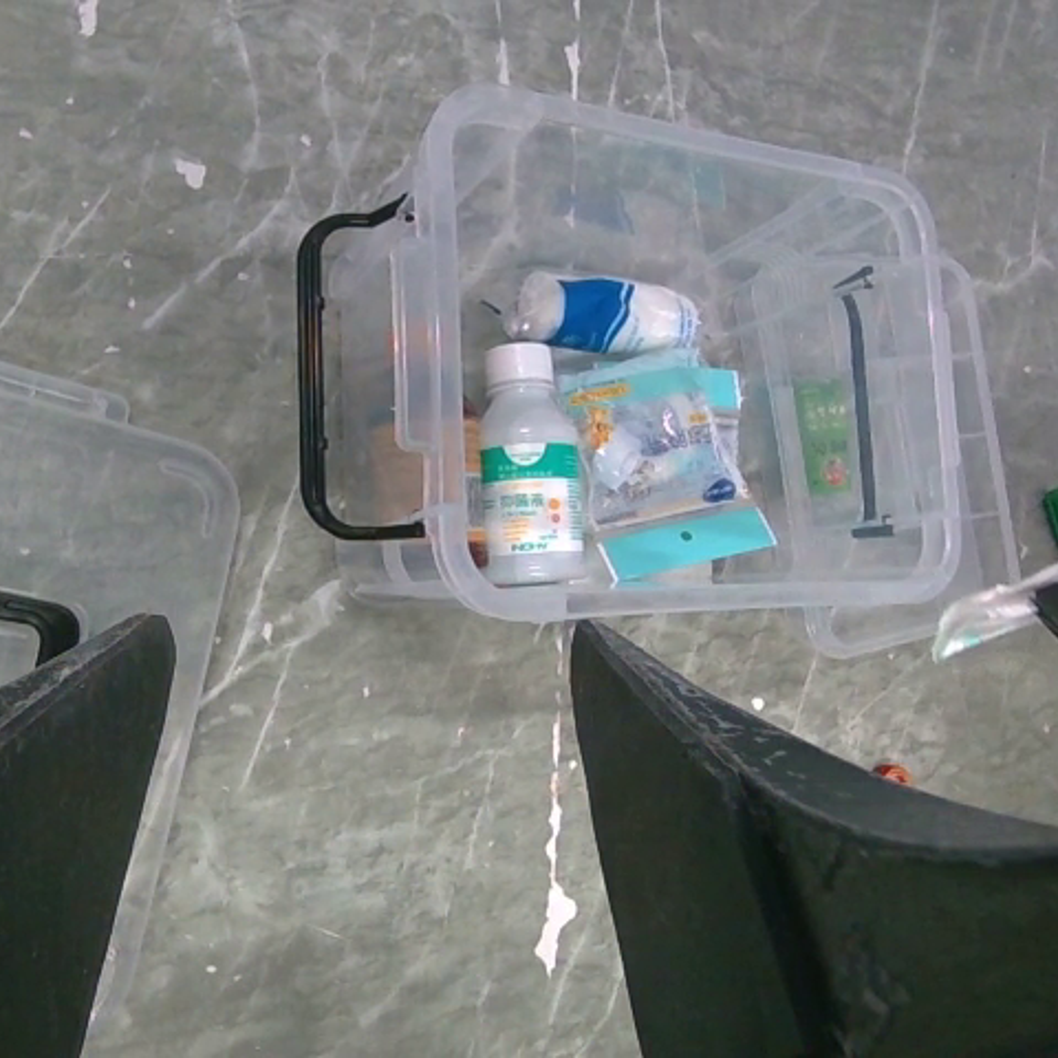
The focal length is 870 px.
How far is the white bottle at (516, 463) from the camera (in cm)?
35.7
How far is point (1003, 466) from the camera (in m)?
0.52
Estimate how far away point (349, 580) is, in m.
0.36
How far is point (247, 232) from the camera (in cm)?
35.9
